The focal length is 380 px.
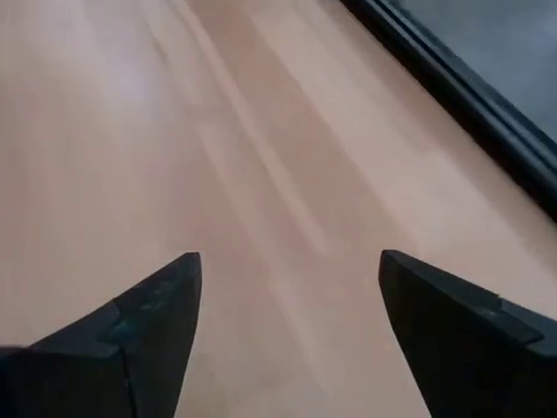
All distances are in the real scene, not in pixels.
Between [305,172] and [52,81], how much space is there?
0.21 meters

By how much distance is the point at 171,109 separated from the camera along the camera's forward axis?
0.28 m

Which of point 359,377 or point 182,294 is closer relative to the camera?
point 182,294

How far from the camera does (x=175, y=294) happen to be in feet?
0.27

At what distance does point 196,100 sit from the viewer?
291 millimetres

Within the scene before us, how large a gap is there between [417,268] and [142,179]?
19.8 cm

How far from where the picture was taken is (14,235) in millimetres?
214

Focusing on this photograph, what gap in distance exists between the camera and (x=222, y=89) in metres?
0.30

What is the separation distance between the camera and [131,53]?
1.030 ft

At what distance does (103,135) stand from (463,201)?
0.837 feet

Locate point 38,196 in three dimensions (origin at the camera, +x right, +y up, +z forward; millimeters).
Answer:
(-153, 8, 229)

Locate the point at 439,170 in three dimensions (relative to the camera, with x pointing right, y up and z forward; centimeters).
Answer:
(11.4, 2.8, 27.8)

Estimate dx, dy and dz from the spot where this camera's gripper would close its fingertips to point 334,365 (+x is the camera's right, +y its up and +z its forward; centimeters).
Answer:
(2.6, -6.2, 8.7)

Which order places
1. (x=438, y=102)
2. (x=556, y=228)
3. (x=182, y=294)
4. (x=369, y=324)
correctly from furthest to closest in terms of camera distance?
(x=438, y=102), (x=556, y=228), (x=369, y=324), (x=182, y=294)

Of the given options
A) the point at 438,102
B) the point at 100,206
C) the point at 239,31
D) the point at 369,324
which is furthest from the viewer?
the point at 239,31

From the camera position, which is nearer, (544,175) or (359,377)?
(359,377)

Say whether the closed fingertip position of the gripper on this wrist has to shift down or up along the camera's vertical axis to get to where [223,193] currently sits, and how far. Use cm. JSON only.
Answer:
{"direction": "up", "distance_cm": 2.9}

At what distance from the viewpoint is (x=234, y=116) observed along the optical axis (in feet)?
0.94

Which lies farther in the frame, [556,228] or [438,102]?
[438,102]

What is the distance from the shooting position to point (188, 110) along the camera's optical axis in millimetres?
284

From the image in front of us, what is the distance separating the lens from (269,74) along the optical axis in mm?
316

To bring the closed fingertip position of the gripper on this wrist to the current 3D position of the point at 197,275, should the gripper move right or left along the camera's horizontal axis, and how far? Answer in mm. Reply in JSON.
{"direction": "left", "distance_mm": 24}

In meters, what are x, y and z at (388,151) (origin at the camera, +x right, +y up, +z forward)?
(0.080, 0.042, 0.282)

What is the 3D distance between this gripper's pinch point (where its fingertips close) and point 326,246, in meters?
0.13

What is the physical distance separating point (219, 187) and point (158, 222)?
46 millimetres

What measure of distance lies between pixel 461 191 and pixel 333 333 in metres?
0.14

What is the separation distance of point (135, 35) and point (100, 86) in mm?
72
